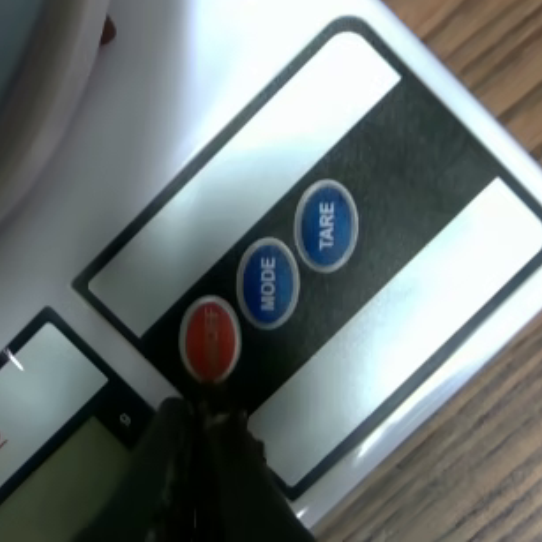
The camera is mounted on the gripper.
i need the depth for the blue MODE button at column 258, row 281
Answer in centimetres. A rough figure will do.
10cm
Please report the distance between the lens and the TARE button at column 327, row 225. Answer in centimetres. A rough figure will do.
10cm
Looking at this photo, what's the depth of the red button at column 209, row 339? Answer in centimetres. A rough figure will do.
10cm
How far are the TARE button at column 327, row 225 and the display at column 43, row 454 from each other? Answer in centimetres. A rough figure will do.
7cm
